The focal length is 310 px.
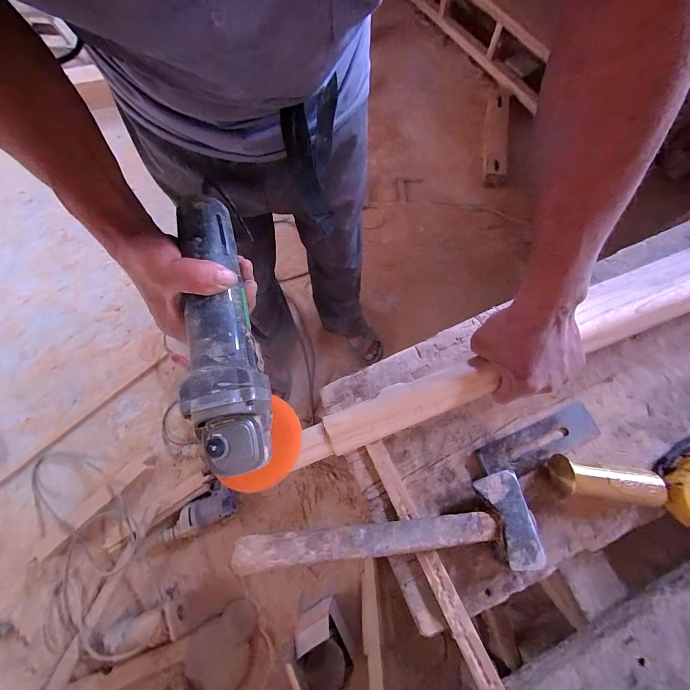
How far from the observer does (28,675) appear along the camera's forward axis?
0.845 m

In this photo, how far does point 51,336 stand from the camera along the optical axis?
1290 mm

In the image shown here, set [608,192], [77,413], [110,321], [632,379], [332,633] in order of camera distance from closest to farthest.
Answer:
[608,192], [632,379], [332,633], [77,413], [110,321]

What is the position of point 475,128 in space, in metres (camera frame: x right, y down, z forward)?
(0.655, -1.090, 1.568)

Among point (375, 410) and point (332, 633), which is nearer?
point (375, 410)

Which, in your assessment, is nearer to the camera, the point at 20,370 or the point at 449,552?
the point at 449,552

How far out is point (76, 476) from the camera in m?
1.034

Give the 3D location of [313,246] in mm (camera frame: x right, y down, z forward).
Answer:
(-73, -230, 727)

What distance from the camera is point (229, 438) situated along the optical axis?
25.9 cm

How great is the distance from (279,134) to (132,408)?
1131 millimetres

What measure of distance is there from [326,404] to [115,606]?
1015 mm

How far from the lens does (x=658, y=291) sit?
37.7cm

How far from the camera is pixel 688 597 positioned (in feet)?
1.127

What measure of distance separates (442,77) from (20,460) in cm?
253.2

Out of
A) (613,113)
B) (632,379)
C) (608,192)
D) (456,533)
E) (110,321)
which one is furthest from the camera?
(110,321)

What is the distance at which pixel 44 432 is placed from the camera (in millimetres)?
1115

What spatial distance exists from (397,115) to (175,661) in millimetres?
2385

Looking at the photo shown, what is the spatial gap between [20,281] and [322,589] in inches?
69.45

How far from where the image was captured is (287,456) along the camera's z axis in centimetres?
31.7

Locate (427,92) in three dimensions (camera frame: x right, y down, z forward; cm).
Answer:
(44.5, -135.8, 167.4)

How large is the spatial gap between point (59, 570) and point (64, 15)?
1.346 meters

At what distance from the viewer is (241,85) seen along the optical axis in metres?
0.259

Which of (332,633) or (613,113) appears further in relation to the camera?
(332,633)
